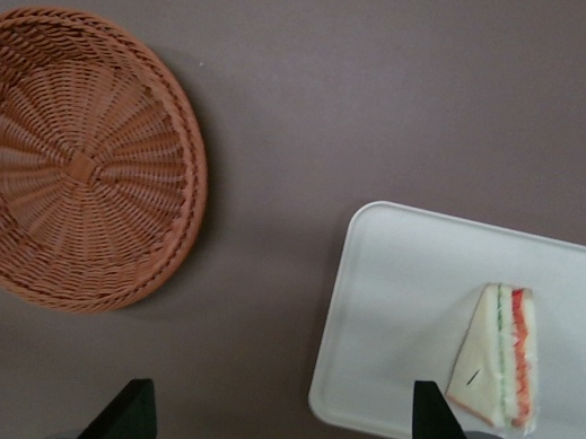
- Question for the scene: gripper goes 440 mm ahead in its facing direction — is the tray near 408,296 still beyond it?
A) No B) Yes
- A
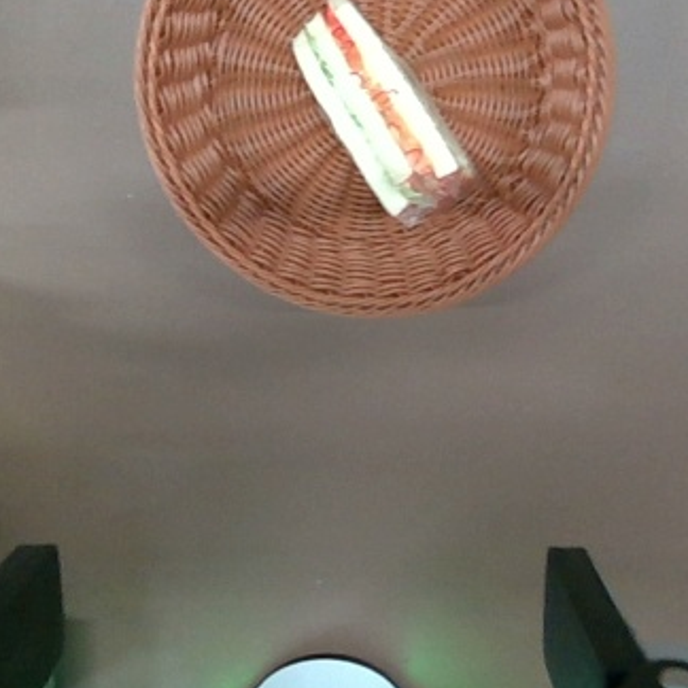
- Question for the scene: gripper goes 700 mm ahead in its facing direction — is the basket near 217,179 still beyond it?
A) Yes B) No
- B
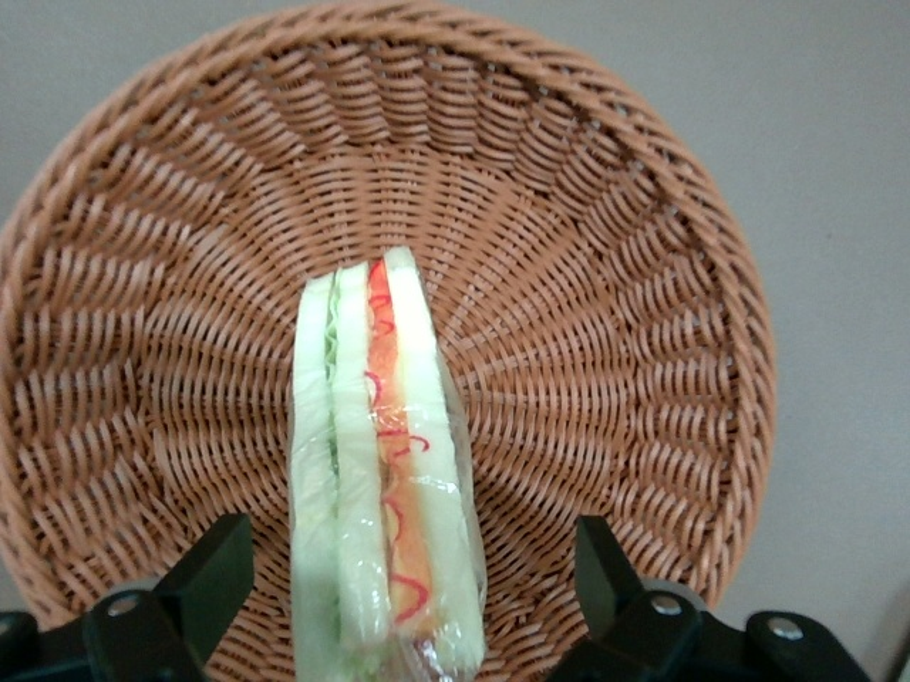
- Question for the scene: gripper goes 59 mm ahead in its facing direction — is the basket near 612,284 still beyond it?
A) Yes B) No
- A
